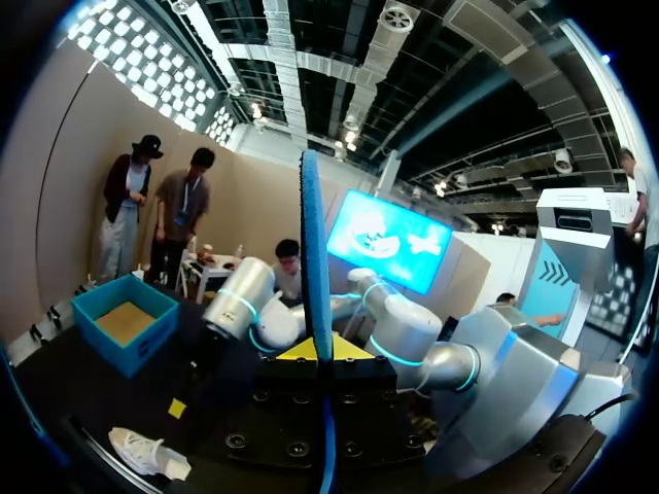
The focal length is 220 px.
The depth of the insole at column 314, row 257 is 9 cm.
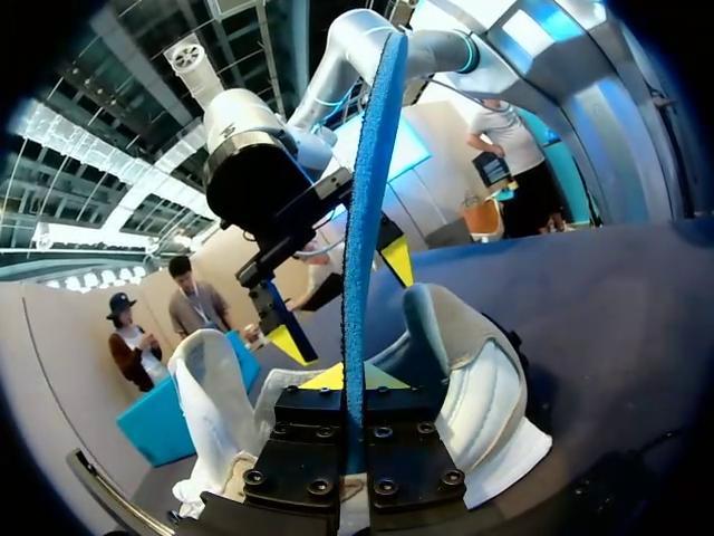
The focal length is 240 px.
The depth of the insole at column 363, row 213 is 7 cm.
